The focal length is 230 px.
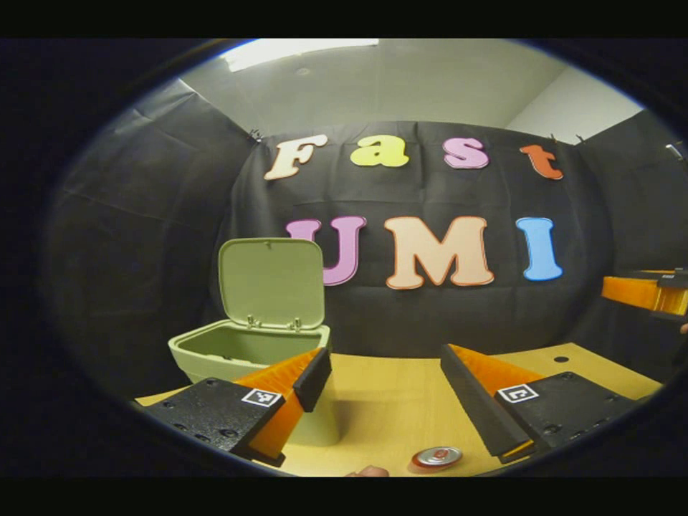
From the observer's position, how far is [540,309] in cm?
53.9

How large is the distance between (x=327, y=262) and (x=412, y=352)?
46.9cm

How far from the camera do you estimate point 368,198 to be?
772mm

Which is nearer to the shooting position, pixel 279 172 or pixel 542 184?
pixel 542 184

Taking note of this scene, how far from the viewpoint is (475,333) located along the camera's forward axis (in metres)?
0.64

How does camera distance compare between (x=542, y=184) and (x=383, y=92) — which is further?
(x=383, y=92)

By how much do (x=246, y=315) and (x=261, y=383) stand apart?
0.32 m

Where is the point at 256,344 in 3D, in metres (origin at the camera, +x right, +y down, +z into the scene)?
(-0.169, 0.177, 0.369)

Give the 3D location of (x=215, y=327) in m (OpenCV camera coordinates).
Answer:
(-0.227, 0.131, 0.327)

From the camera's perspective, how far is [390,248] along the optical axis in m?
0.71

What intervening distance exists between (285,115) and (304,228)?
2.05 meters

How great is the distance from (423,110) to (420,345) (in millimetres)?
2295

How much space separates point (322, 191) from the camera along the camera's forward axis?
2.739 feet

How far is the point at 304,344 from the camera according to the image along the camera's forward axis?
0.36 meters

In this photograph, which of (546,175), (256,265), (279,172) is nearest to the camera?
(256,265)

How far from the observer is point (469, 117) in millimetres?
1589

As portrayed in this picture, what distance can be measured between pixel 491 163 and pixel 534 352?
2.782 ft

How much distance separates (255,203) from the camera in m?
0.93

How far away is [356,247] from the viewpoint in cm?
74.1

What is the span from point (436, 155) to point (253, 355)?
934 mm

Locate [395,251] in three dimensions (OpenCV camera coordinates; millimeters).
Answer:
(164, -25, 704)

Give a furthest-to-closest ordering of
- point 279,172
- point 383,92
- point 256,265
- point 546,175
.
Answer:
point 383,92
point 279,172
point 546,175
point 256,265

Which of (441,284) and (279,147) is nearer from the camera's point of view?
(441,284)
